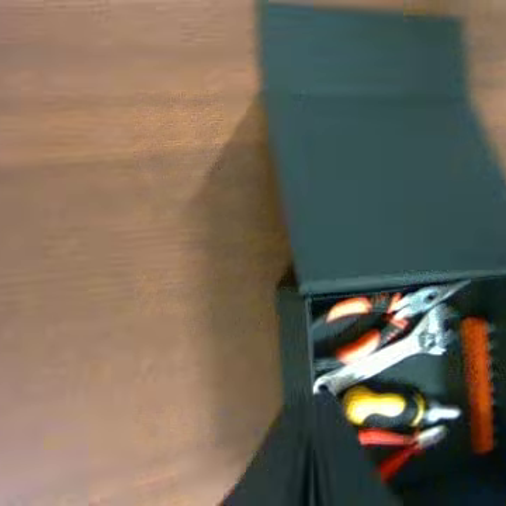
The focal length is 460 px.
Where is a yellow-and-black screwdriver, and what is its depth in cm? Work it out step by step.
Location: (392, 408)
Endpoints: (399, 428), (402, 390)
Span in pixels = sqrt((402 - 399)^2 + (428 - 390)^2) = 38 px
Actual span: about 3.3 cm
Distance from the camera = focal length * actual span / span in pixels = 460 * 3.3 / 38 = 39.9 cm
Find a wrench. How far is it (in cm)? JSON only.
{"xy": [433, 335], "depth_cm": 40.1}
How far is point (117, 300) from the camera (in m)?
0.342
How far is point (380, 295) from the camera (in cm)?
38.2
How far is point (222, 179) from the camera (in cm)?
36.8
